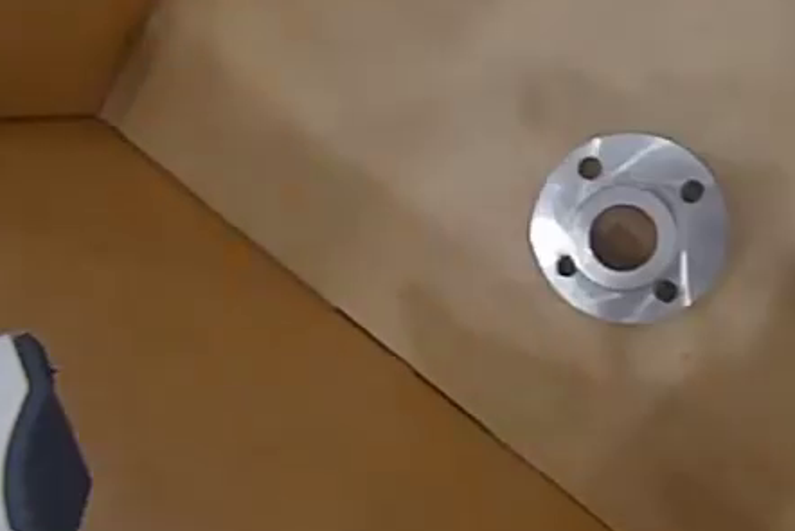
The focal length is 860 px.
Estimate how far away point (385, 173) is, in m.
0.276
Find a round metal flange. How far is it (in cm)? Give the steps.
Position in the image: (626, 231)
Endpoints: (531, 228), (725, 228)
Apparent span = 725 - 531 = 194 px
True span ≈ 5.7 cm
Depth = focal length * true span / apparent span = 860 * 5.7 / 194 = 25.3 cm
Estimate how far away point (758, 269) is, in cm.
25.2
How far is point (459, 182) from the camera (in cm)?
27.0
